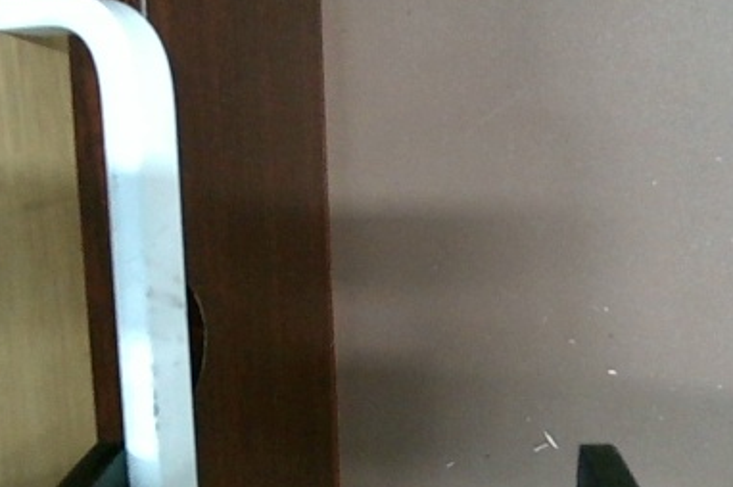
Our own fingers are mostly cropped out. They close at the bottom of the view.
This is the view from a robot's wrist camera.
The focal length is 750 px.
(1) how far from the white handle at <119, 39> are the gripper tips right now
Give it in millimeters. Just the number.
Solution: 105
